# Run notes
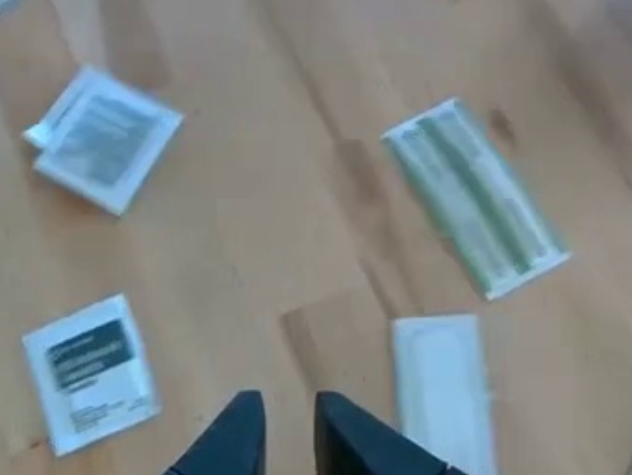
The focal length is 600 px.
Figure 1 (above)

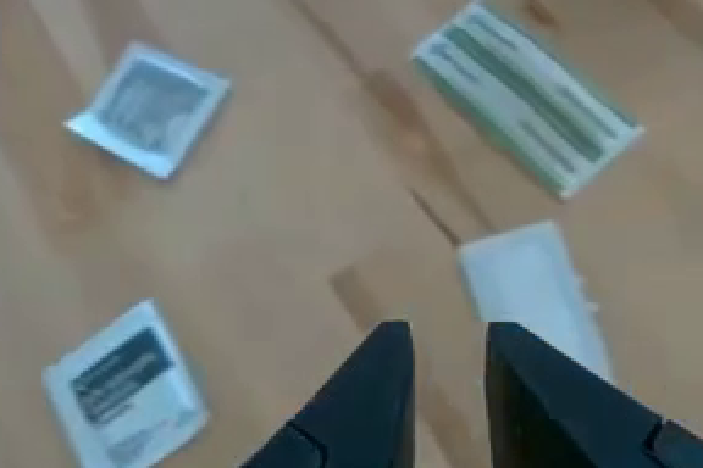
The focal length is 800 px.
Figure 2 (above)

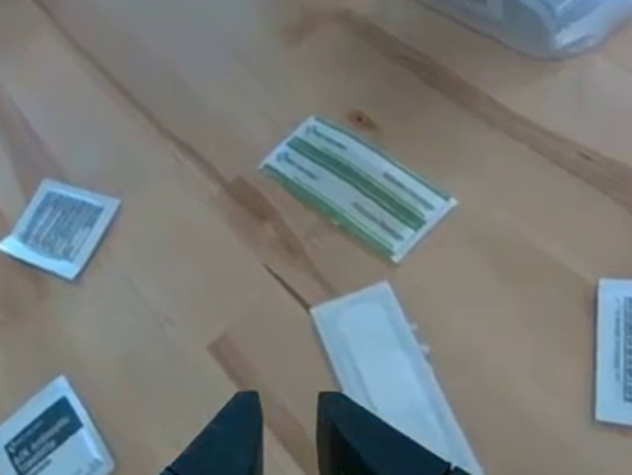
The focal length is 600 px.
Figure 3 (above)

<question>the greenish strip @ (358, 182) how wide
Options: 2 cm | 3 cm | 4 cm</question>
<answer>4 cm</answer>
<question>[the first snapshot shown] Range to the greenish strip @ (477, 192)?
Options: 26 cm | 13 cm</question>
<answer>26 cm</answer>
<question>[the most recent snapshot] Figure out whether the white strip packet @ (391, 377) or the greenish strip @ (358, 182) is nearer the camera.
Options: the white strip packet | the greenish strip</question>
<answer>the white strip packet</answer>
